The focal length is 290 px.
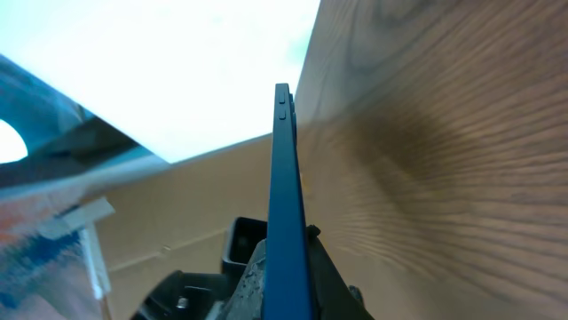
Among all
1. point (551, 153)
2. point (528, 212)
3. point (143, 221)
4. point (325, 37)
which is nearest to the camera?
point (551, 153)

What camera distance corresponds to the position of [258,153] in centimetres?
84.2

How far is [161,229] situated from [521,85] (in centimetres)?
80.6

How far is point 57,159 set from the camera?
806 millimetres

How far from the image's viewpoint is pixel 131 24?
31.0 cm

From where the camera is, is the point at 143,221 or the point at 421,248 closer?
the point at 421,248

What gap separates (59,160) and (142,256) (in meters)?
0.364

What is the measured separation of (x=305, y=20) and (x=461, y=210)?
11.62 inches

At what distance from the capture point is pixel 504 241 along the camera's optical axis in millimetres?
197

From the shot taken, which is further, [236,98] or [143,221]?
[143,221]

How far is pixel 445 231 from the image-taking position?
0.257 m

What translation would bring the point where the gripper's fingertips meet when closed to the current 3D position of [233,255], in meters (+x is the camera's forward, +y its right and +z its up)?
(0.167, -0.043, -0.053)

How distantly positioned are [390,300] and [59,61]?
56.2 cm

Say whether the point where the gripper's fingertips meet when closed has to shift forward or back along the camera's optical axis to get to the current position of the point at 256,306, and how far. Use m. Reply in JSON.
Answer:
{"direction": "back", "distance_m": 0.035}

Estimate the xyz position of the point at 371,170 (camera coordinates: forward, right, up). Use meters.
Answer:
(0.370, 0.116, -0.015)

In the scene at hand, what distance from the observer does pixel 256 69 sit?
466mm

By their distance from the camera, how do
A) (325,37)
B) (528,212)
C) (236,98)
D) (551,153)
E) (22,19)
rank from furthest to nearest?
(236,98)
(325,37)
(22,19)
(528,212)
(551,153)

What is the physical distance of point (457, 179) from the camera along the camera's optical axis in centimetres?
22.3

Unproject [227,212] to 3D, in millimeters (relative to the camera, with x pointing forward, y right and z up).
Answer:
(797, -148, -147)

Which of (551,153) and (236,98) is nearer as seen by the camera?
(551,153)

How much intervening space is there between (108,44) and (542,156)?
408mm

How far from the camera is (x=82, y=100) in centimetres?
42.6

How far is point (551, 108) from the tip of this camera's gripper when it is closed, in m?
0.156

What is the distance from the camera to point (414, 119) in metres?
0.251

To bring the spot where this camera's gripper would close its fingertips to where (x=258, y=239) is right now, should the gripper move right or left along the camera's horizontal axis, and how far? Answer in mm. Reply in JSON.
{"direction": "left", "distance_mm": 21}

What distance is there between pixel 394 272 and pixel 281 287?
1.280 ft

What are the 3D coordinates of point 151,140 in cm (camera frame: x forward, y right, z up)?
(64.4, -29.1, 4.0)
